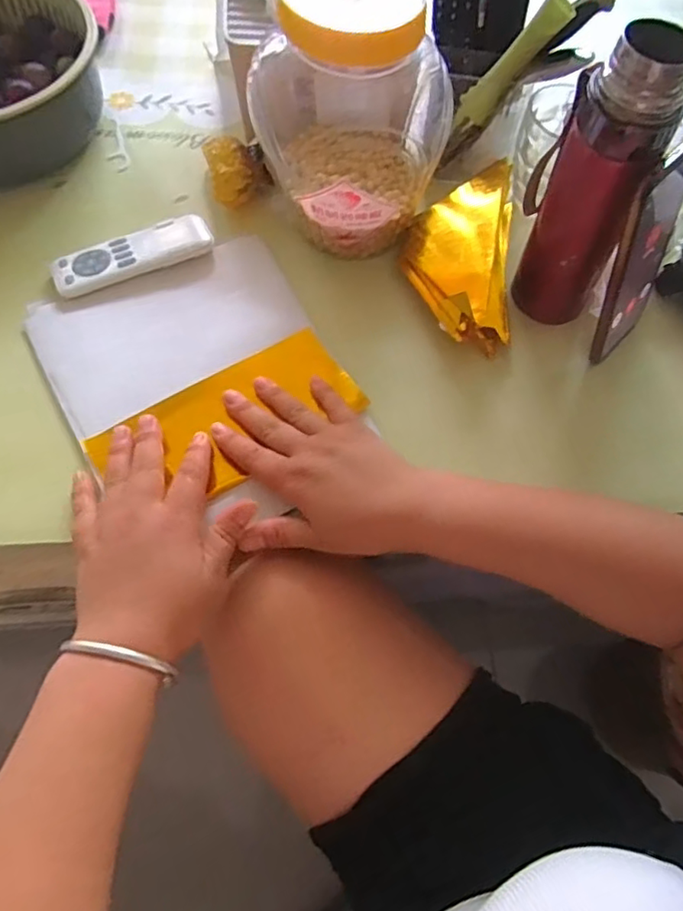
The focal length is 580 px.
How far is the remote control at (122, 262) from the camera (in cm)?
48.1
